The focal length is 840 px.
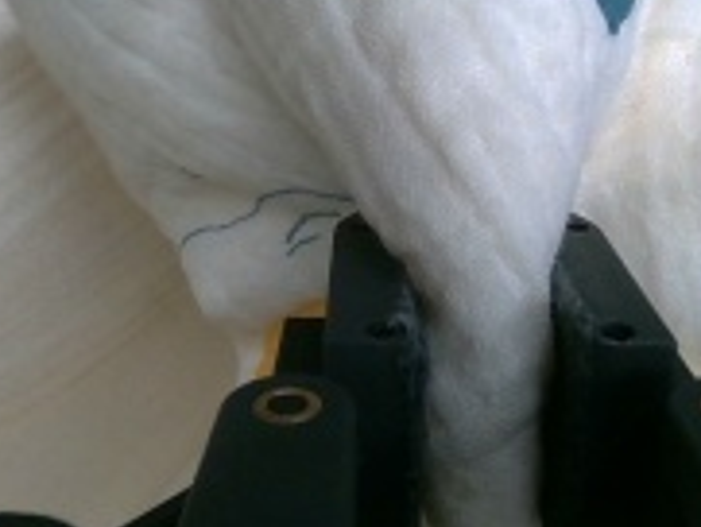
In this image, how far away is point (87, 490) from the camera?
0.576 ft

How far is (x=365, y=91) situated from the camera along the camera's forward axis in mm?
83

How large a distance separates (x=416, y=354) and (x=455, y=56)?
29 millimetres

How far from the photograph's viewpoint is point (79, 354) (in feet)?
0.59

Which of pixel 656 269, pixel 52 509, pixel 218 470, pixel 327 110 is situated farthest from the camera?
pixel 52 509

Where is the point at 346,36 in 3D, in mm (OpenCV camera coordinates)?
(0, -22, 82)

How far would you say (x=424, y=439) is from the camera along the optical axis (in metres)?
0.09

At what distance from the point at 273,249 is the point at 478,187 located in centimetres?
4.0

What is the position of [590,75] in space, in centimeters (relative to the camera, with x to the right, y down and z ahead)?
(2.5, -2.0, 8.6)

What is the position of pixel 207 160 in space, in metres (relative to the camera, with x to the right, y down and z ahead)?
(-0.018, -0.013, 0.107)

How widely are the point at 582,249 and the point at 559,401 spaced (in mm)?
18

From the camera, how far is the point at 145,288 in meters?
0.18

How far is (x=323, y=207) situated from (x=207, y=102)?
22 millimetres

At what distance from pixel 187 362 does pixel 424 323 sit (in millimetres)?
107

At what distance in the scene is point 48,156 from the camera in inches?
7.20

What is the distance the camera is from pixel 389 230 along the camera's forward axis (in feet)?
0.29

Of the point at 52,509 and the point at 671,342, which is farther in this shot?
the point at 52,509

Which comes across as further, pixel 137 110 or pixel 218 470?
pixel 137 110

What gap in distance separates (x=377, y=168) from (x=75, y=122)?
0.12m

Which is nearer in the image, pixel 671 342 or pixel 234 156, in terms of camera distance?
pixel 671 342

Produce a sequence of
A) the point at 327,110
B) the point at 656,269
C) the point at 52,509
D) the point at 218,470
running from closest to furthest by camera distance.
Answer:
the point at 218,470 → the point at 327,110 → the point at 656,269 → the point at 52,509

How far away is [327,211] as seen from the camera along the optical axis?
0.11 metres

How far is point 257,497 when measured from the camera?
62mm
